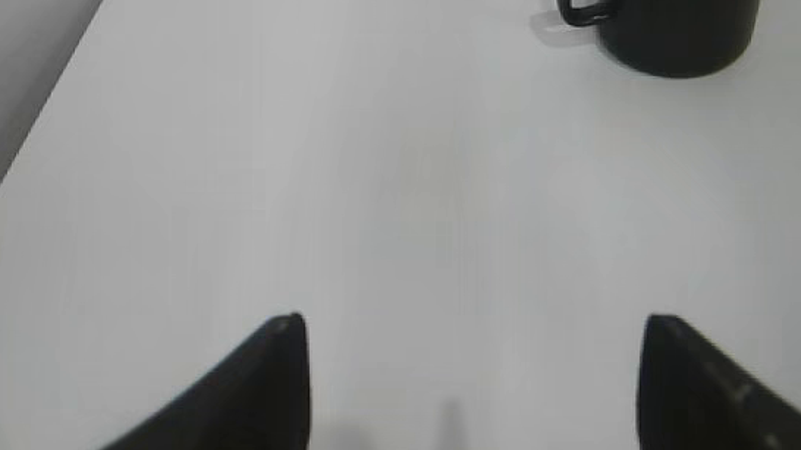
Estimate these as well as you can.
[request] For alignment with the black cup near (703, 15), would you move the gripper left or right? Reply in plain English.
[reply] Going by the photo, right.
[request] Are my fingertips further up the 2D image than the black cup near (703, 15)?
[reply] No.
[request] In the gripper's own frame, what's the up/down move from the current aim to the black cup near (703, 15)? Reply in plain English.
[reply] Should be 16 mm up.
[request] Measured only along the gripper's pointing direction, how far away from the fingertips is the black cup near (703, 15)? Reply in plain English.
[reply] The black cup near (703, 15) is 290 mm ahead.
